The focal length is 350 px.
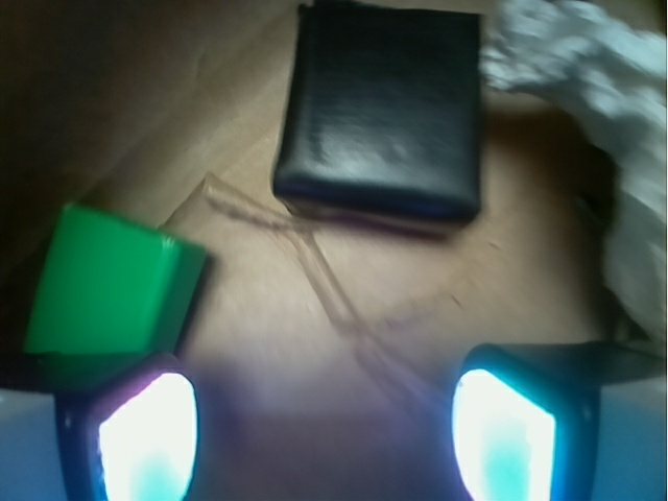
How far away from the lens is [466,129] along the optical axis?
0.237 feet

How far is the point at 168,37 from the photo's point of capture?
0.302 feet

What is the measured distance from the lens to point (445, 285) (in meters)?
0.087

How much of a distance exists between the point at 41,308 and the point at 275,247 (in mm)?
59

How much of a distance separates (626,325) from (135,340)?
4.59 inches

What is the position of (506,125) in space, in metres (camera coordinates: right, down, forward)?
(0.051, -0.035, 0.091)

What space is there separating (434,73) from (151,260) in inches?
2.97

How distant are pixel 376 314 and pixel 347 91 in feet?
0.177

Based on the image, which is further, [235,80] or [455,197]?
[235,80]

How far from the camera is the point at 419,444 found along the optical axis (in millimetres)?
81

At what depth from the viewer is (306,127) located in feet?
0.254

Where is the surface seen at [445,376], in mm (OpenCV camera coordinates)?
(31, 30, 83)

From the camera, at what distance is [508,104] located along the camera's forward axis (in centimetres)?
9.1

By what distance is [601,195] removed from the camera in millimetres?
85

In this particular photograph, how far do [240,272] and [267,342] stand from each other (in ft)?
0.066

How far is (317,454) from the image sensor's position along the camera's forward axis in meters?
0.084

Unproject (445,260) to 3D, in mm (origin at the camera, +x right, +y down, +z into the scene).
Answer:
(33, 1, 88)

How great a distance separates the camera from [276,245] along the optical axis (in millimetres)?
94

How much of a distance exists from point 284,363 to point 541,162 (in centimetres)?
8.6
